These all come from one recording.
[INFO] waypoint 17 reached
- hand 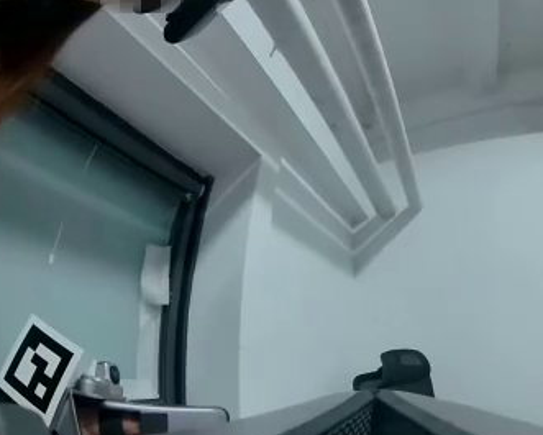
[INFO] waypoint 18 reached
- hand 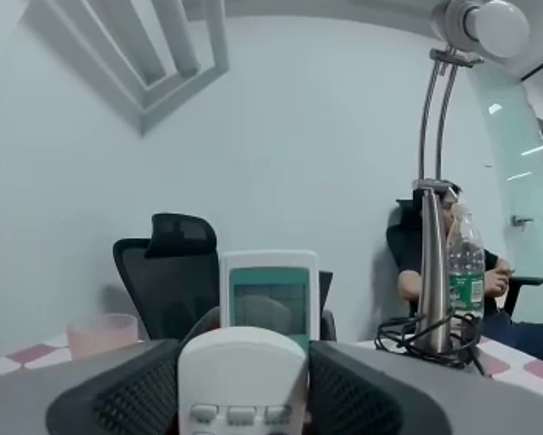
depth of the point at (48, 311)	19.6in
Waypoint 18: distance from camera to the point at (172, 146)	47.6in
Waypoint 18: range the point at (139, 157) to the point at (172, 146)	7.9in
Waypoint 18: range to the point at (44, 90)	19.6in
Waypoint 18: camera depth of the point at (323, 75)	53.1in
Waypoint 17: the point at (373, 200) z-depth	59.9in
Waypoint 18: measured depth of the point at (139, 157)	46.6in
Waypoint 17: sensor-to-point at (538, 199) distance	38.5in
